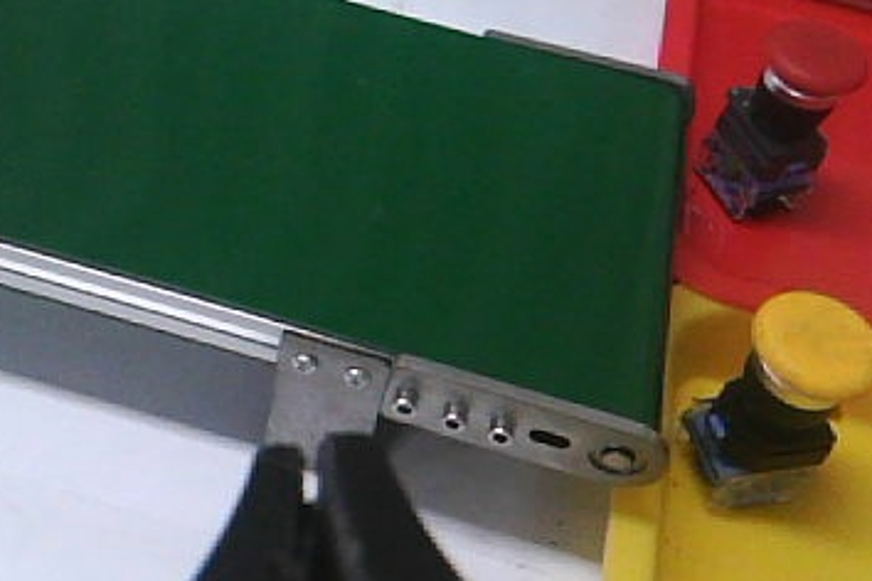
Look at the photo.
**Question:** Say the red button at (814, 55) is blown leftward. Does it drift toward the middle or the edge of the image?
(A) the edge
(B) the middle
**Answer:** B

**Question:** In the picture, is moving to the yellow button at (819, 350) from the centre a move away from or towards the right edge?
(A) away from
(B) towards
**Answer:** B

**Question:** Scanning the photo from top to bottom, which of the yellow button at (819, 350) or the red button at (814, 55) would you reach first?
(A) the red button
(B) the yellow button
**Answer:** A

